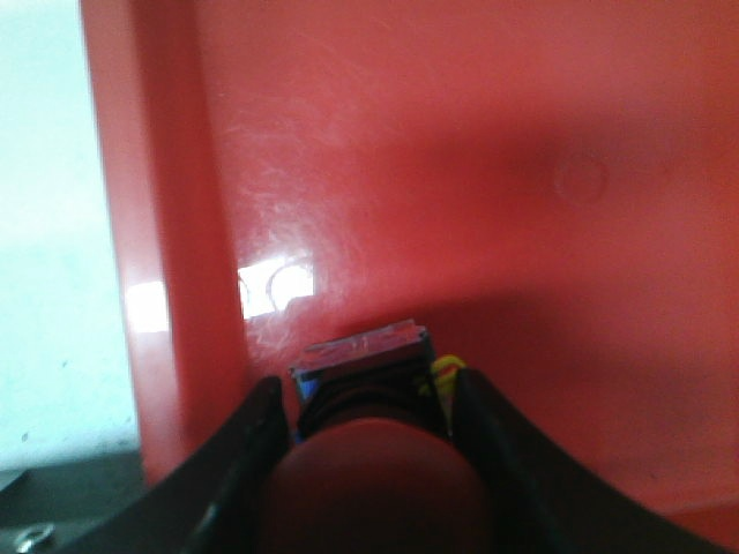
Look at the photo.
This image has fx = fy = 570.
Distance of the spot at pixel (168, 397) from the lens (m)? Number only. 0.146
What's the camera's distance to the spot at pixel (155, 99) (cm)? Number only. 15.3
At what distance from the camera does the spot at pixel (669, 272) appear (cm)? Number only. 17.9
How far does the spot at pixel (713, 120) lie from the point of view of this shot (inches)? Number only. 7.0
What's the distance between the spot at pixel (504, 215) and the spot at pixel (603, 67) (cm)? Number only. 5.4
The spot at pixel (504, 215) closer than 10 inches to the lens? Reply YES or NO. YES.
